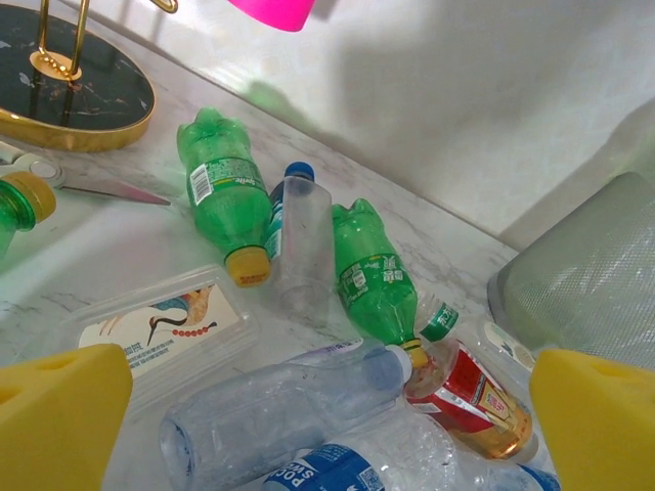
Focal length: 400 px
Along the camera's viewing axis, the scissors seen at 64,179 is 27.8 cm out.
The left-right offset of the scissors seen at 64,179 with respect to the end effector is 18.8 cm to the left.
The approach depth from the fingertips to the green Sprite bottle seen at 28,204 is about 12.8 cm.
The left/right gap between the gripper fingers and the green Sprite bottle seen at 28,204 measures 16.6 cm to the left.
